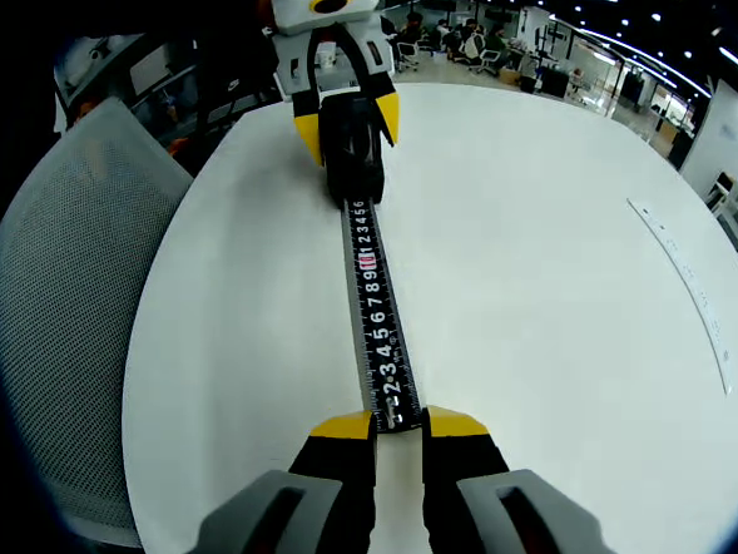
Is pixel <578, 382> out past 5cm from the camera? Reply YES or NO.
YES
How far into the scene is pixel <300, 421>, counting from the camera? (Unit: centimeters) Tell me briefly.
It's about 12.4cm away.
Report the depth value at pixel <422, 221>. (Unit: centimeters) Tell me briefly.
I'd estimate 20.1cm.
